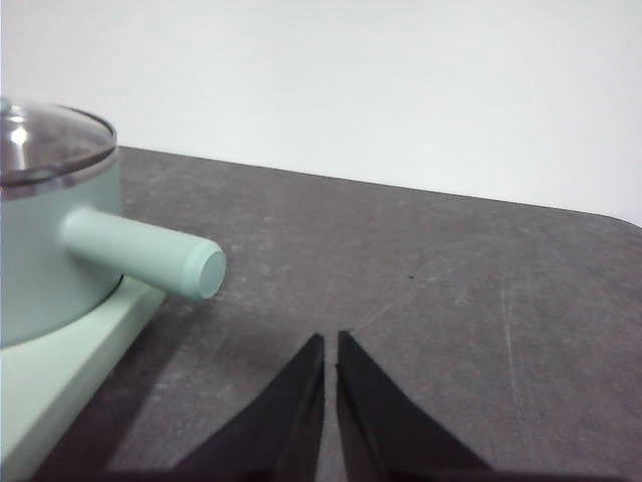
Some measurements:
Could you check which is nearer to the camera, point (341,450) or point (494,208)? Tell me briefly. Between point (341,450) and point (494,208), the one that comes first in depth is point (341,450).
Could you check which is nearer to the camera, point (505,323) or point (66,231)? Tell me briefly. Between point (505,323) and point (66,231), the one that comes first in depth is point (66,231).
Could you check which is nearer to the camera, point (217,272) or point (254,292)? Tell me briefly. Between point (217,272) and point (254,292), the one that comes first in depth is point (217,272).
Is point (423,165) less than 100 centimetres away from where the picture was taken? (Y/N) Y
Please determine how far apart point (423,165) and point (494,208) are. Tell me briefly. Between point (423,165) and point (494,208), the distance is 12.7 centimetres.
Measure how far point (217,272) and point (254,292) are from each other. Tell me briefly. The actual distance between point (217,272) and point (254,292) is close to 18.2 centimetres.
